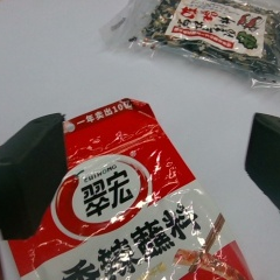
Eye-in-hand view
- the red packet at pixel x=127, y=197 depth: 21.3 cm
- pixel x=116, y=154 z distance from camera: 22.8 cm
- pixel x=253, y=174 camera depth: 9.9 cm
